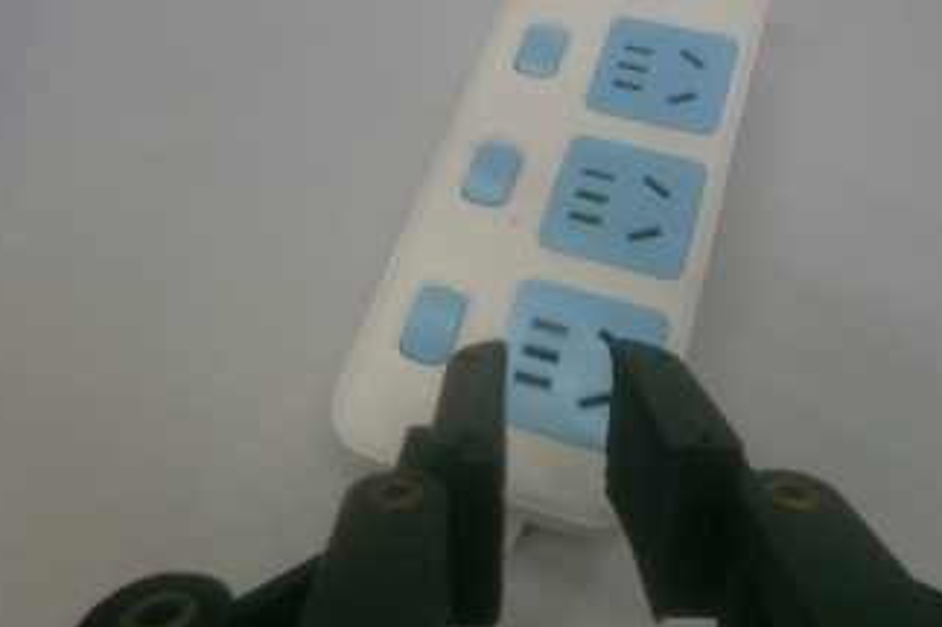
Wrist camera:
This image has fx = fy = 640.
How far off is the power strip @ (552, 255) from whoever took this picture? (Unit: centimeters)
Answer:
14.7 centimeters
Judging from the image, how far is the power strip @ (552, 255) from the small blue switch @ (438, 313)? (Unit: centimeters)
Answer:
3.0 centimeters
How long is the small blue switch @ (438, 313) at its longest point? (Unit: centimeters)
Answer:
1.8 centimeters
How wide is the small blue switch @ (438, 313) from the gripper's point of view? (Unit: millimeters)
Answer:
11 millimeters
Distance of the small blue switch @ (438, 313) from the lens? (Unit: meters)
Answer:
0.143 meters
